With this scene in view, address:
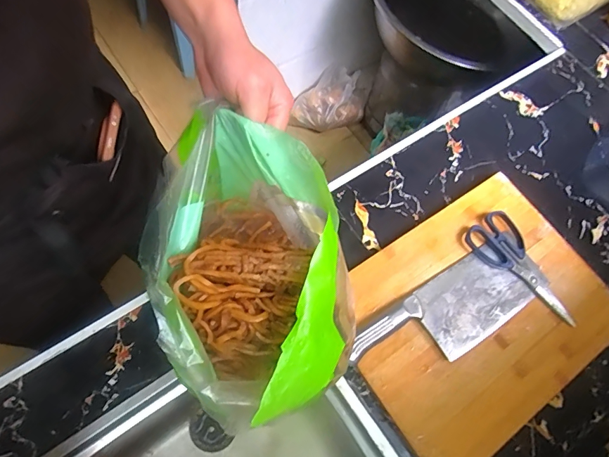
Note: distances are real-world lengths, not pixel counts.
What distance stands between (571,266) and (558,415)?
191mm

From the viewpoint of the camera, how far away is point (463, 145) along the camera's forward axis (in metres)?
0.654

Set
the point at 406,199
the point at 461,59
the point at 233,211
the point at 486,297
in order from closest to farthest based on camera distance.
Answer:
the point at 233,211 < the point at 486,297 < the point at 406,199 < the point at 461,59

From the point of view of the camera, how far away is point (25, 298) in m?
0.485

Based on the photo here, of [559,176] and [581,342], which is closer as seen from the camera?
[581,342]

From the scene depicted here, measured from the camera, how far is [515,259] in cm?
55.7

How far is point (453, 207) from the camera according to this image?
599 millimetres

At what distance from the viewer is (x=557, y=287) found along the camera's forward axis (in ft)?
1.811

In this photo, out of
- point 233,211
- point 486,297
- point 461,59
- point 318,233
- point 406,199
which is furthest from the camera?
point 461,59

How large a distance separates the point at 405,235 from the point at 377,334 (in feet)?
0.471

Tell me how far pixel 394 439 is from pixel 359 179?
0.357m

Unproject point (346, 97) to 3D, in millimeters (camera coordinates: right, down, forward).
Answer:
(137, -430, 1373)

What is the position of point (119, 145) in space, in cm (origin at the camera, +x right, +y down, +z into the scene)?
(-19.3, -8.6, 43.5)

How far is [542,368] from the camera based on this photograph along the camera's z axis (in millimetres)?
515

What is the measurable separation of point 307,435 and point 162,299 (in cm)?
42.4

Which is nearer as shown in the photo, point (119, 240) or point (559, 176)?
point (119, 240)

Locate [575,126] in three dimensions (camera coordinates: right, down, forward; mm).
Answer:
(427, -160, 659)

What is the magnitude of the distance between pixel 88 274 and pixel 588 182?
0.713 m

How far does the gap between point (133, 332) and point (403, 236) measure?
1.221ft

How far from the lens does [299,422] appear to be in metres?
0.634

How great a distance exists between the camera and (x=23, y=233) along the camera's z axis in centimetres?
40.7

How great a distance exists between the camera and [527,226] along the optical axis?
22.82 inches

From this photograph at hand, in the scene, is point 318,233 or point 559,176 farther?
point 559,176
